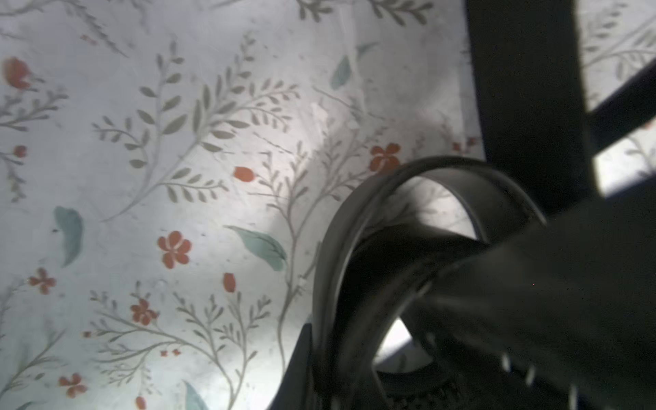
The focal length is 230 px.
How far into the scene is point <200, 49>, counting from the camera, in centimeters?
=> Its depth is about 9.5 cm.
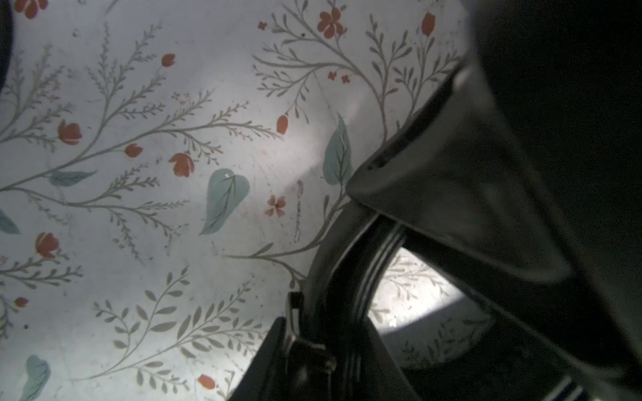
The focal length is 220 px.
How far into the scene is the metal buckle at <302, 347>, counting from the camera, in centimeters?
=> Its depth is about 7.9 cm.
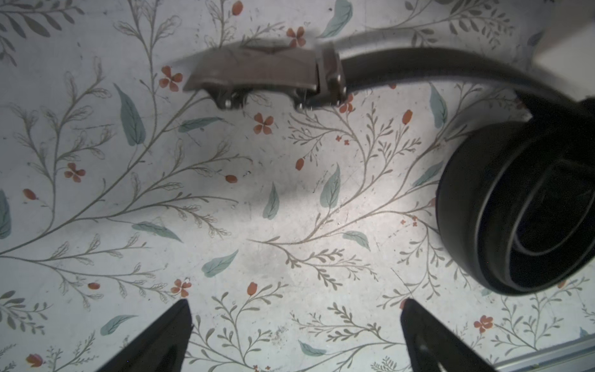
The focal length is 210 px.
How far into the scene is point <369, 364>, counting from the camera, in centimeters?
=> Its depth is about 19.9 cm.
